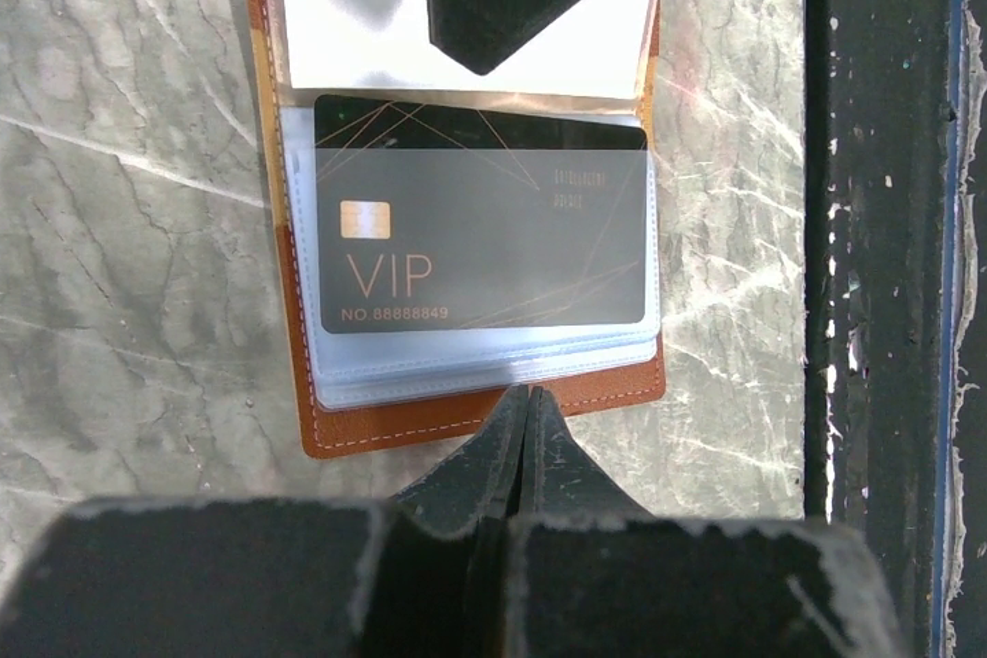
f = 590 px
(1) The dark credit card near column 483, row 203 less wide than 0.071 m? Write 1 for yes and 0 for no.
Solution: 1
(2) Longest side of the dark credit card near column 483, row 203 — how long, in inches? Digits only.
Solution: 3.3
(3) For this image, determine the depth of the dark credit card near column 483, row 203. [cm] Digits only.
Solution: 14.8
